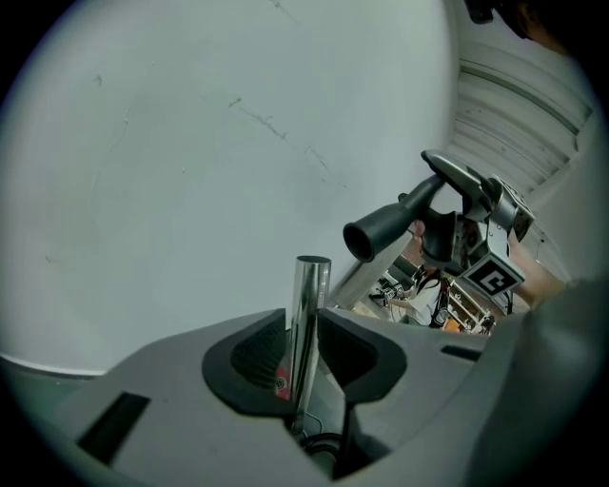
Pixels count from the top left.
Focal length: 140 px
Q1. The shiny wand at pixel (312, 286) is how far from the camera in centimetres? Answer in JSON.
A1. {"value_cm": 10.9}

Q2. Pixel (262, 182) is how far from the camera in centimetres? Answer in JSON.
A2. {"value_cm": 21.2}

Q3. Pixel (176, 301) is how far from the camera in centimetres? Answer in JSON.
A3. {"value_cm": 22.5}

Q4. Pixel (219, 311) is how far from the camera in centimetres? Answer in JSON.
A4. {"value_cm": 33.0}

